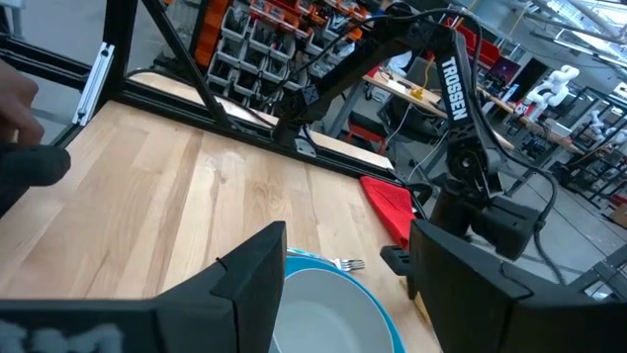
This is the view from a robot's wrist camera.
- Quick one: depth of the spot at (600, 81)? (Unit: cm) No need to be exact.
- 436 centimeters
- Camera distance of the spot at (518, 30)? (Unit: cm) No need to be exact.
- 493 centimeters
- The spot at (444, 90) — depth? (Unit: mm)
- 468 millimeters
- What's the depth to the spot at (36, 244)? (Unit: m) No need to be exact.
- 0.35 meters
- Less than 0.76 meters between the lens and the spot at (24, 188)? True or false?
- true
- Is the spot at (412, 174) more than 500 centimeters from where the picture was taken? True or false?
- false
